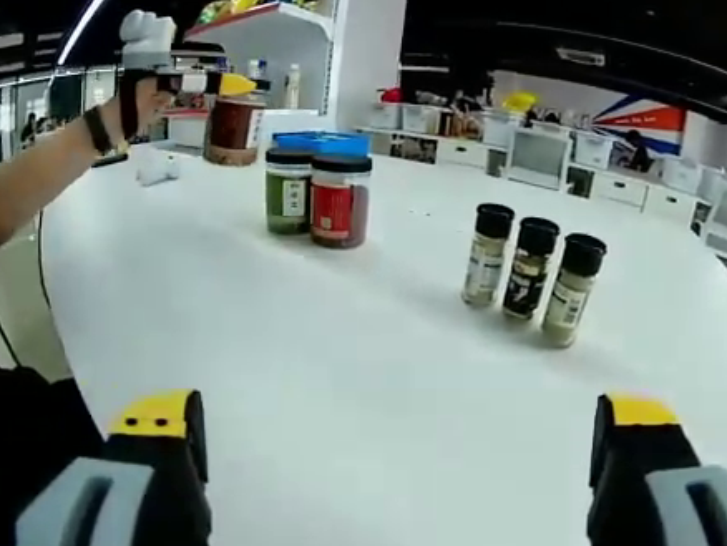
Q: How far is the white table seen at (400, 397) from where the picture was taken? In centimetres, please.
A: 25.2 cm
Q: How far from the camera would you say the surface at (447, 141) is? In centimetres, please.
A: 241.8 cm
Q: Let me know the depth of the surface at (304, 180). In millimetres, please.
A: 490 mm
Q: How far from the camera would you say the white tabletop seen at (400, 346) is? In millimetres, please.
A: 309 mm
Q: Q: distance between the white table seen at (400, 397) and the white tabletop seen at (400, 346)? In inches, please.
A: 2.5 in
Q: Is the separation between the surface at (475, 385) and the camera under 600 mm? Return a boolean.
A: True
